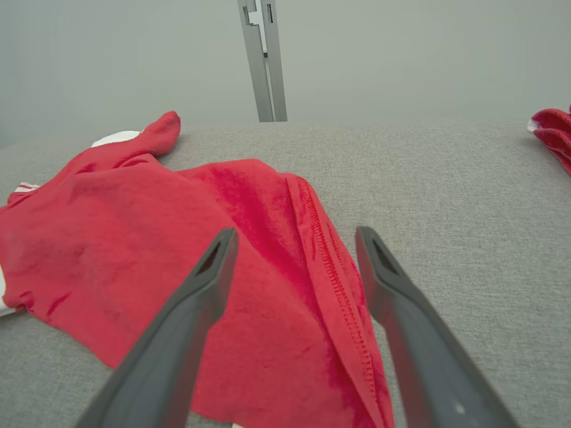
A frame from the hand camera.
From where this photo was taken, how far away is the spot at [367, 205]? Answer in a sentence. Along the camera's viewing axis, the spot at [367, 205] is 253 mm out.
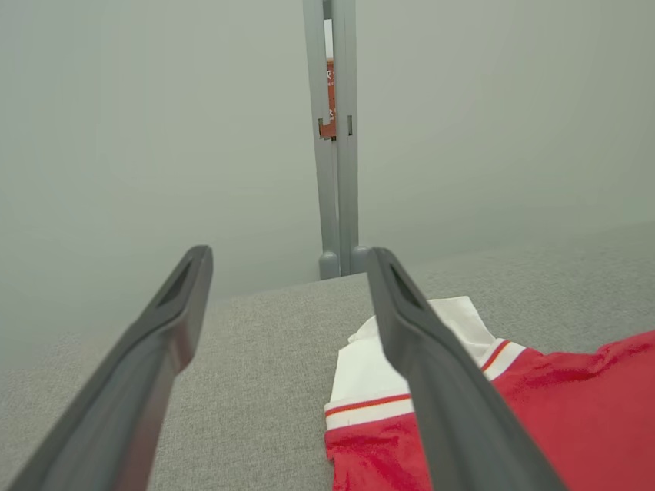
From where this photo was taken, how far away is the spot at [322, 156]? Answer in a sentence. Along the camera's viewing axis, the spot at [322, 156] is 679 mm out.
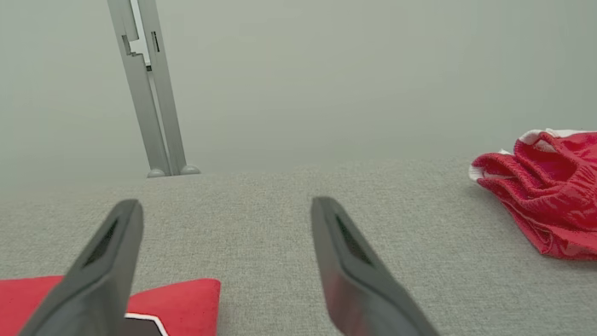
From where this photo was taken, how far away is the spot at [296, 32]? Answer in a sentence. Along the camera's viewing axis, the spot at [296, 32] is 732 mm out.
